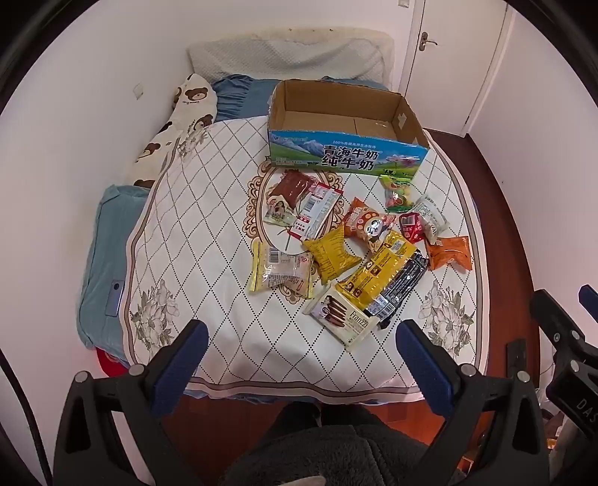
Of point (109, 266) and point (375, 142), the one nearer the lens is point (375, 142).
The camera is separated from point (210, 266) by 47 cm.
The image puts point (358, 341) at a depth of 39 cm.
The depth of point (305, 71) is 119 cm.
Point (253, 177) appears at a camera distance of 52 cm.
The scene depth at point (113, 327) is 65 cm.
As the crow flies, point (375, 142) to point (113, 327) is 103 cm.
